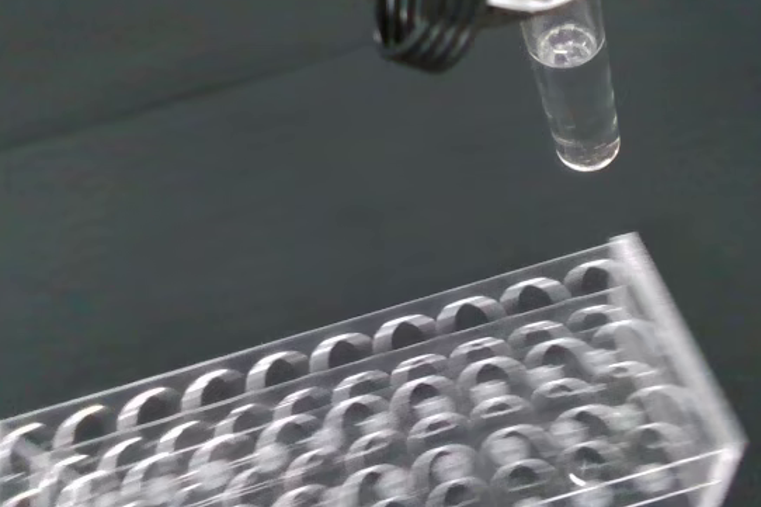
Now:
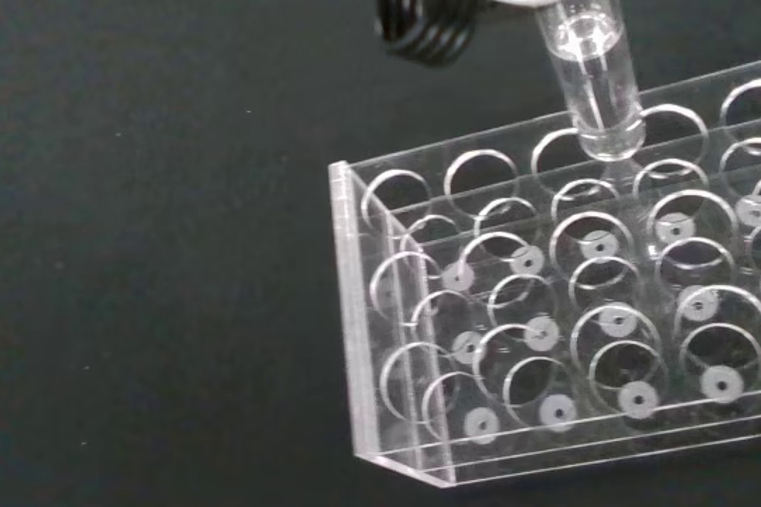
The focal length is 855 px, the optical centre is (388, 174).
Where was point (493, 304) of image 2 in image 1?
out of view
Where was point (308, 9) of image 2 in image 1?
[12, 276]
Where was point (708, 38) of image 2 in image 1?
[308, 305]
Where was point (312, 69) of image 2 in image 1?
[8, 329]
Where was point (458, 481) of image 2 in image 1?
out of view
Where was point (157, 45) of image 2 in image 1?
out of view
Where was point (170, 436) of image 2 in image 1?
out of view
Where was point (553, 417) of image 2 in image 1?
out of view
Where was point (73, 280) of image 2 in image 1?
out of view
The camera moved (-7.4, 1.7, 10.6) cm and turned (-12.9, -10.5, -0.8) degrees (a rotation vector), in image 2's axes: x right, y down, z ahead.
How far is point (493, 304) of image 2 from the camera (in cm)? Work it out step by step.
Match in image 1: out of view, so can't triangulate
Depth: about 28.1 cm
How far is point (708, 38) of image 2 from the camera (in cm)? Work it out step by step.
Match in image 1: (308, 305)
Lens distortion: small
Without the rotation = (308, 305) rotated by (12.9, 10.5, 0.8) degrees = (465, 111)
Shift in x = 465 - 708 = -243 px
Pixels from centre = 465 - 388 = 77 px
Depth = (focal length * move right - pixels from centre * move ahead) / shift = (855 * (-7.4) - 77 * 10.6) / (-243) = (-6327 - 816.2) / (-243) = -7143.2 / (-243) = 29.4 cm
